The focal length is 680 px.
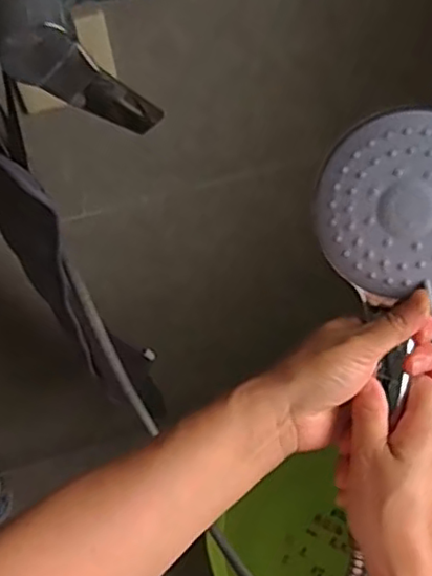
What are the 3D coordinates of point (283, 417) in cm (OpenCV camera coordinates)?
(3.9, 7.6, 38.8)

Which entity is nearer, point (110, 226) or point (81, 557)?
point (81, 557)

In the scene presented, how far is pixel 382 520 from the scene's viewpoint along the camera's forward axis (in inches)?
14.40

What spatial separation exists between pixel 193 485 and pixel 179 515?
0.018m

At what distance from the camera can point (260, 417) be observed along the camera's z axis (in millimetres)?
385

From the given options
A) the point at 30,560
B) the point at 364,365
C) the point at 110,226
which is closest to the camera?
the point at 30,560

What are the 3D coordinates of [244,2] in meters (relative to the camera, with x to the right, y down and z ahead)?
(0.025, -0.246, 0.616)

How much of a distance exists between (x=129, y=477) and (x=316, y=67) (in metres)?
0.515

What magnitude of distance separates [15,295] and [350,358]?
22.42 inches

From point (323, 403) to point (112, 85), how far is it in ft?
0.856

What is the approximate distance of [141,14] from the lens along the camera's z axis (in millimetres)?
599

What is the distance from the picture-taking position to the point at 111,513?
0.348 meters

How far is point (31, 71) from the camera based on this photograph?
0.448 metres

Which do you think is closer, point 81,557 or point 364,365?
point 81,557

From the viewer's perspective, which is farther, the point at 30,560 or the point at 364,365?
the point at 364,365

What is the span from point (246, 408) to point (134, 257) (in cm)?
54.0

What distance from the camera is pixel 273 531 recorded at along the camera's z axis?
128.1 cm

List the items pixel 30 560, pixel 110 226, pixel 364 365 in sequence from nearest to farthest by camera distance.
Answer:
1. pixel 30 560
2. pixel 364 365
3. pixel 110 226

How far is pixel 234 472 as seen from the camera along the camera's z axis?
379 millimetres

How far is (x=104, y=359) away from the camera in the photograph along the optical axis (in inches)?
30.67

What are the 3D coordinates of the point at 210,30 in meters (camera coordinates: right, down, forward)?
(-0.005, -0.227, 0.630)

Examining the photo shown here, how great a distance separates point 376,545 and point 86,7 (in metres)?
0.462

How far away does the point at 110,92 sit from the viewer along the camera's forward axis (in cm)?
48.1
